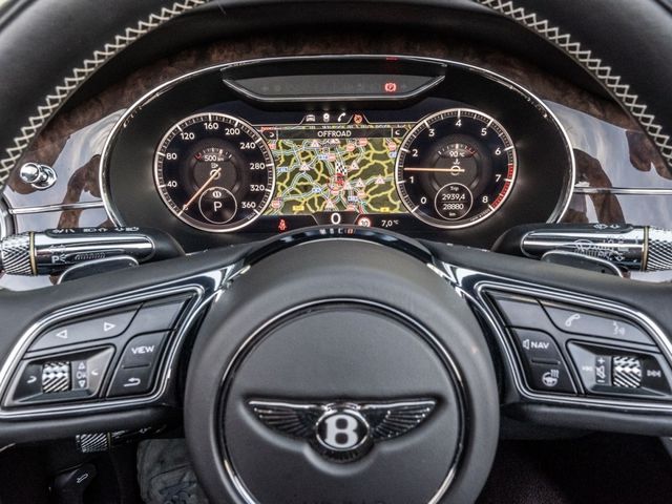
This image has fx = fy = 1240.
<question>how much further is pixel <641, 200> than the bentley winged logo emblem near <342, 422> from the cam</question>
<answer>42.3 centimeters</answer>
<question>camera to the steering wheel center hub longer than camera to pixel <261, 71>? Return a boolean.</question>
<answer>false</answer>
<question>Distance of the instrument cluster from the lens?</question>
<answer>117.5 centimeters</answer>
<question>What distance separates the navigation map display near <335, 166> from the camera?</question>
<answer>118.0 centimeters</answer>
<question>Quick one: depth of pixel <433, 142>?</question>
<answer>119.2 centimeters</answer>
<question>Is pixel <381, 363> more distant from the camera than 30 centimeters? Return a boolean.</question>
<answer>true</answer>
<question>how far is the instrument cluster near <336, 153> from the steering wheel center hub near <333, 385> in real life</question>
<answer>56.2 centimeters</answer>
